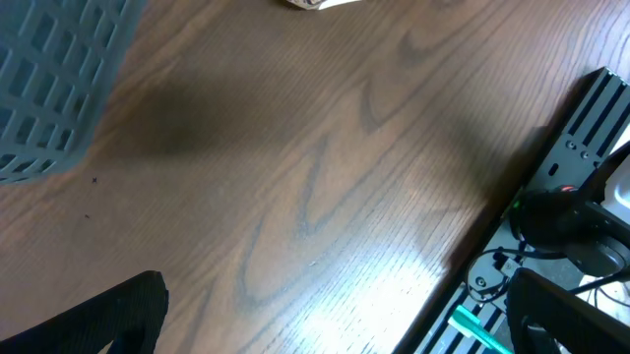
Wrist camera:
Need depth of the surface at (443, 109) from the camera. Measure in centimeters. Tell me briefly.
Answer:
Roughly 36.9 cm from the viewpoint.
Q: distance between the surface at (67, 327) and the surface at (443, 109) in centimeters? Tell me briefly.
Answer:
Looks like 37.9 cm.
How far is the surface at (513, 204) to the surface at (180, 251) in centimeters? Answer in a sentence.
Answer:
The distance is about 35.9 cm.
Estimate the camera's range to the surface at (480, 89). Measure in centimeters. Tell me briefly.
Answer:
37.5 cm or so.
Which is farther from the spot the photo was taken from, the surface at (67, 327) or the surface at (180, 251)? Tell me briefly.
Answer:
The surface at (180, 251), I'd say.
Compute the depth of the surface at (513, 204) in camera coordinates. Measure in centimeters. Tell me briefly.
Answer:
34.5 cm from the camera.
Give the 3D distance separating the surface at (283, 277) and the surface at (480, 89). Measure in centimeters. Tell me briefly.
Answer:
About 31.2 cm, straight-line.
